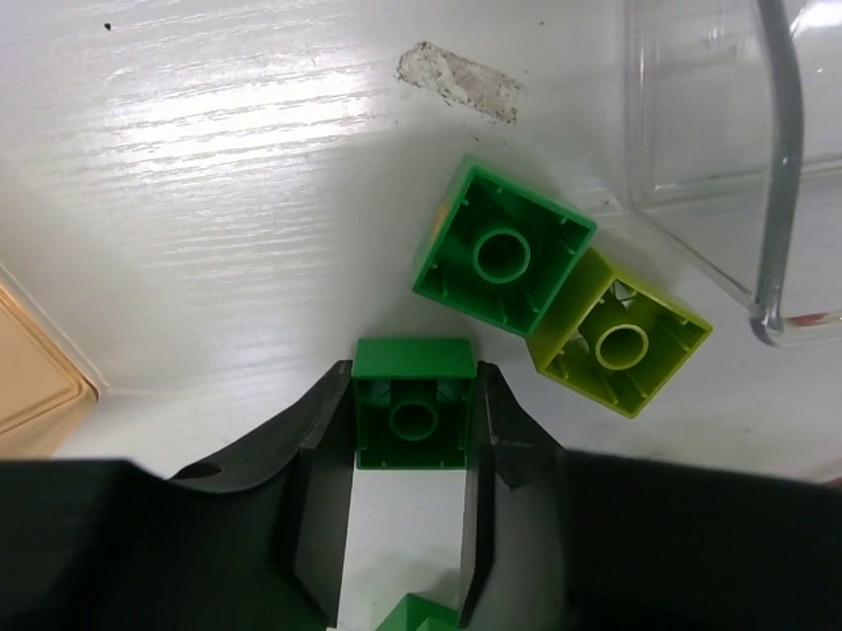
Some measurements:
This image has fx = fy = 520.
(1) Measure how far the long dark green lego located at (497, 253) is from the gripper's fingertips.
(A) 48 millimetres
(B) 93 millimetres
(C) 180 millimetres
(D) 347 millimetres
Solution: A
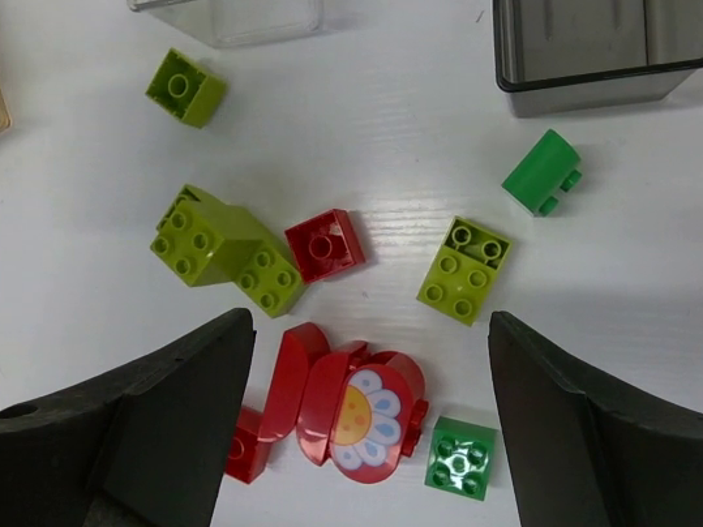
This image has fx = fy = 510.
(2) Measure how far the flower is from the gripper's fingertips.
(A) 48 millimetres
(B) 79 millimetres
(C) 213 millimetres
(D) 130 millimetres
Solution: D
